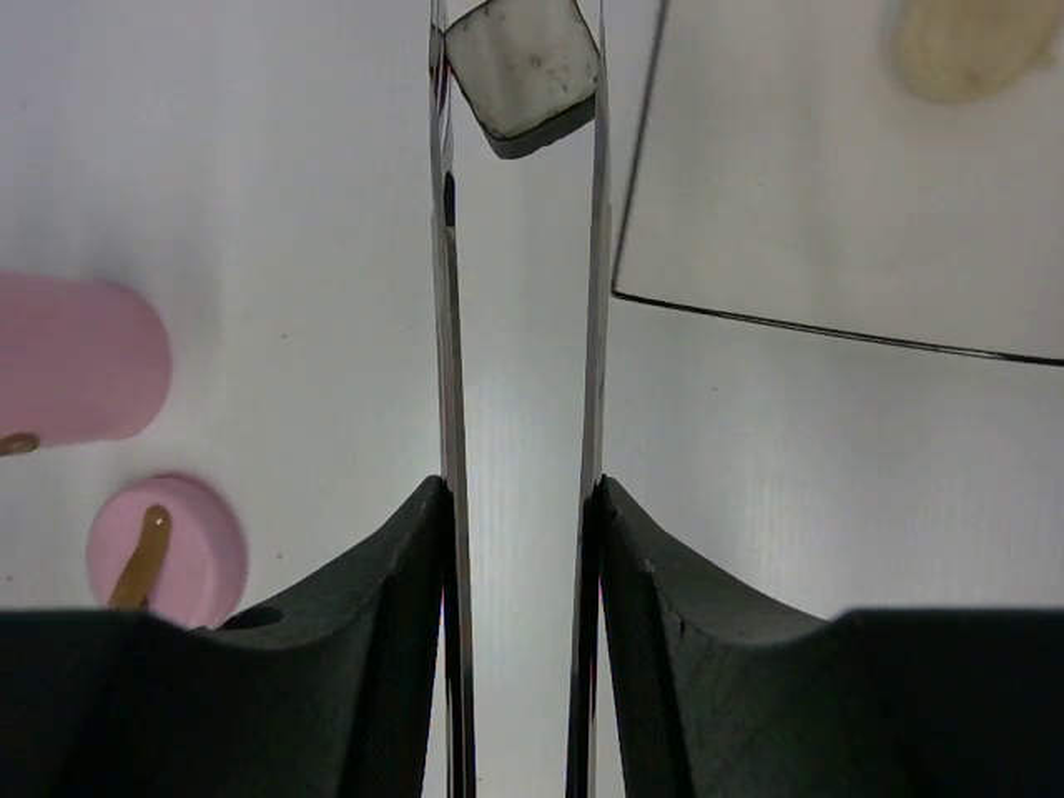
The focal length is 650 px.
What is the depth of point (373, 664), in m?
0.072
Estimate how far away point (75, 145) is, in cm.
42.6
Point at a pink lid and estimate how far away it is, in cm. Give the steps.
Location: (201, 581)
Opposite edges: (93, 527), (247, 568)
Apparent span = √((247 − 93)² + (568 − 527)²) = 159 px
Real span ≈ 10.2 cm
Depth = focal length × real span ÷ apparent span = 650 × 10.2 ÷ 159 = 41.7 cm
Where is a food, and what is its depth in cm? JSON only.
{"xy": [961, 50], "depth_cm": 26.2}
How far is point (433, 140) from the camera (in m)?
0.361
